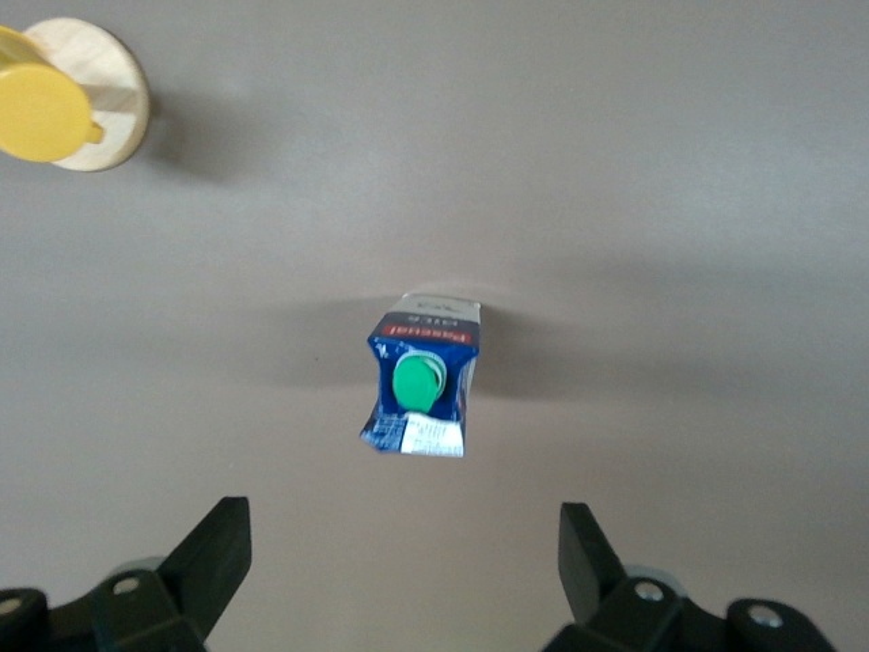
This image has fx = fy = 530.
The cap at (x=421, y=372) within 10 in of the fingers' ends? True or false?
True
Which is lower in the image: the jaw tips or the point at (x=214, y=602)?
The point at (x=214, y=602)
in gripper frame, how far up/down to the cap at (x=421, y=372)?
1.0 in up
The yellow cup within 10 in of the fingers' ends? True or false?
False
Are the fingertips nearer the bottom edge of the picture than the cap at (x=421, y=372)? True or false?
True
